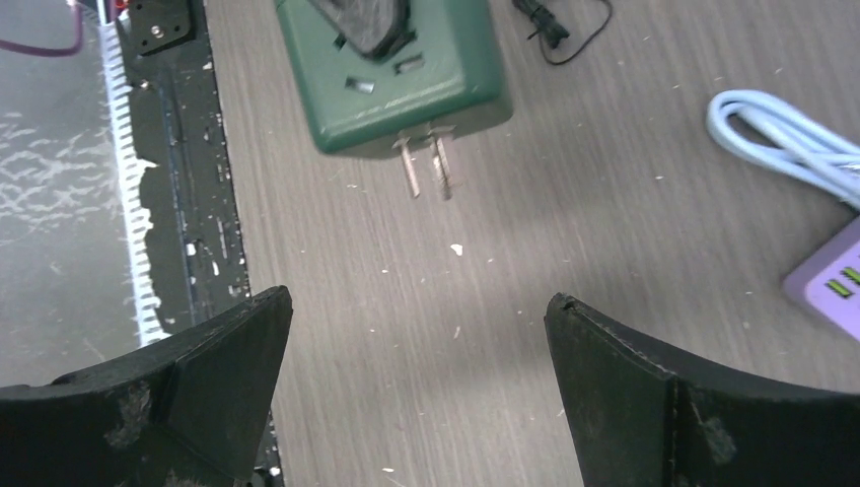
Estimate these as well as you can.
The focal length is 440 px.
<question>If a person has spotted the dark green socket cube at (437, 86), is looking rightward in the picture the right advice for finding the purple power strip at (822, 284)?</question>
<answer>Yes.</answer>
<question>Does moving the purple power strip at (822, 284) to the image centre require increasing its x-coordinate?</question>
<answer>No.</answer>
